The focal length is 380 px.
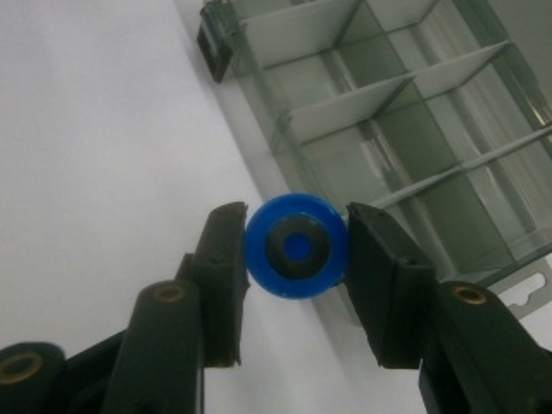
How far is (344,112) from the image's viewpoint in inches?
7.20

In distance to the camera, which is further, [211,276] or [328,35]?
[328,35]

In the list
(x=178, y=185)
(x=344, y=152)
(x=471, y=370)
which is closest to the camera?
(x=471, y=370)

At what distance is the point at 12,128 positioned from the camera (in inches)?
6.74

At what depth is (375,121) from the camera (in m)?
0.211

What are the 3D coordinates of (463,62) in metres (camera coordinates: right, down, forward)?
(0.093, -0.072, 0.189)

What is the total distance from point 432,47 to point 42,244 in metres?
0.242

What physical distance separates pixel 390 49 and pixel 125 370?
17.8 centimetres

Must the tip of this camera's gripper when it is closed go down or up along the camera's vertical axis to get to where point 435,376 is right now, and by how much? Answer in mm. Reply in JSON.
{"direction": "down", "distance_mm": 24}

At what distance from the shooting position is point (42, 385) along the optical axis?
0.051 m

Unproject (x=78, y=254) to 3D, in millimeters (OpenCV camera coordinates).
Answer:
(-88, 21, 163)

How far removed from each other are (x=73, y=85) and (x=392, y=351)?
18.8 centimetres

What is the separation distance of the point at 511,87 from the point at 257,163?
0.141 m

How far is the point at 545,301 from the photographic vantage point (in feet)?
0.677

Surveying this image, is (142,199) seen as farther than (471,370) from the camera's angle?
Yes

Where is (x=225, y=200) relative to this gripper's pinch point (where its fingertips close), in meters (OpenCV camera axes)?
(-0.029, -0.009, 0.071)

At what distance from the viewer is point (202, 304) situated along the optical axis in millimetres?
69

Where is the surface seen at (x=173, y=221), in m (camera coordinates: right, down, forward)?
(-0.049, 0.007, 0.175)

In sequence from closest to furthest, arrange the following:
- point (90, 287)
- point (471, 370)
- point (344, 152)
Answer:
point (471, 370) < point (90, 287) < point (344, 152)

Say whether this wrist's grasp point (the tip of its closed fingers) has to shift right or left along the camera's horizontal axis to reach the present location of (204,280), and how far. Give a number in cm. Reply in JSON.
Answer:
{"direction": "left", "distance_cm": 1.8}

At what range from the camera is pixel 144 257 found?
0.552 feet

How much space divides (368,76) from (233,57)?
72 mm

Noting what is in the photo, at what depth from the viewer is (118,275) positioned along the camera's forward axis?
164mm

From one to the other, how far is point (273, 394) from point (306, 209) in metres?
0.114

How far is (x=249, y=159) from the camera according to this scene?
0.192m

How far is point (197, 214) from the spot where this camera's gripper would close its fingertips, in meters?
0.078

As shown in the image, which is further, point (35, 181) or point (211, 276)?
point (35, 181)
